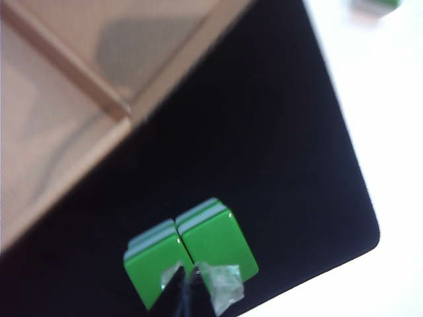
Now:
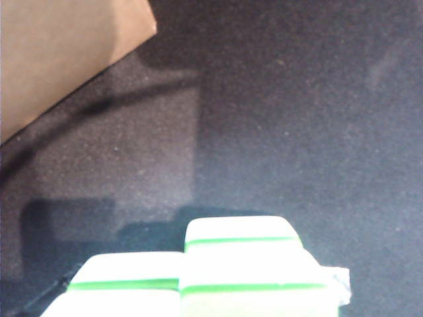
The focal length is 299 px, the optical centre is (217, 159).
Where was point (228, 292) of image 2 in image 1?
[191, 221]
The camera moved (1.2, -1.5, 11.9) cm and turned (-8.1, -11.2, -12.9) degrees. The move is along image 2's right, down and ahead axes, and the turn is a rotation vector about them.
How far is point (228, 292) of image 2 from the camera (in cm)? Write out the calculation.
Match in image 1: (191, 221)
Lens distortion: small
With the camera's turn undone = (191, 221) rotated by (8.1, 11.2, 12.9) degrees = (241, 177)
Shift in y = 177 - 292 = -115 px
Pixels from centre = 177 - 159 = 18 px
Depth = (focal length * move down - pixels from centre * move ahead) / shift = (299 * (-1.5) - 18 * 11.9) / (-115) = (-448.5 - 214.2) / (-115) = -662.7 / (-115) = 5.8 cm
